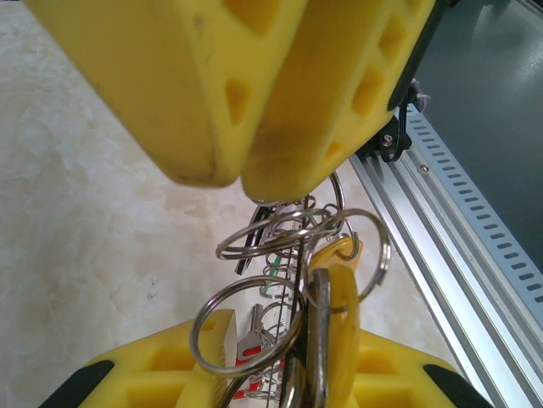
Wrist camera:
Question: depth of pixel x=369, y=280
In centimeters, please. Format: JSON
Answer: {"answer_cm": 28.3}

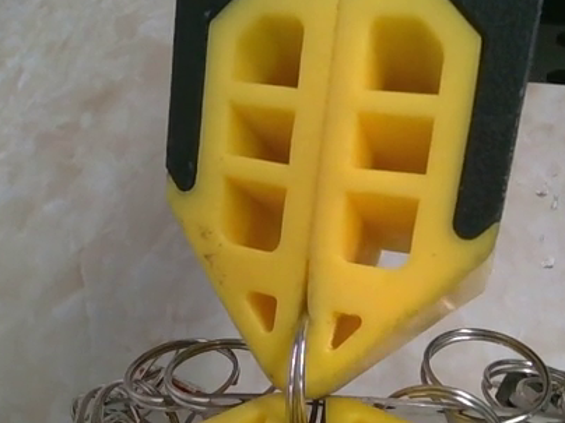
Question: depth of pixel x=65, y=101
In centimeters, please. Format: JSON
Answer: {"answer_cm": 47.4}

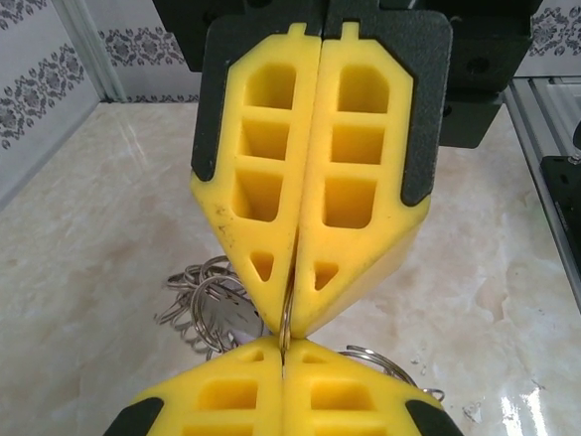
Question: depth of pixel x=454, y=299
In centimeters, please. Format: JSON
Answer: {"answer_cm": 37.8}

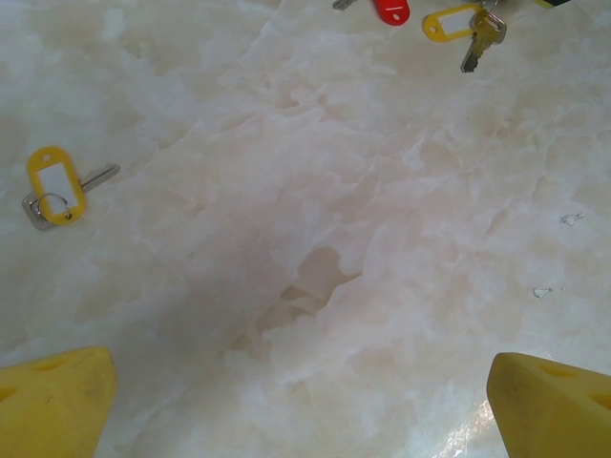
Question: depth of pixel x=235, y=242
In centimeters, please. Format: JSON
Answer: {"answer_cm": 20.6}

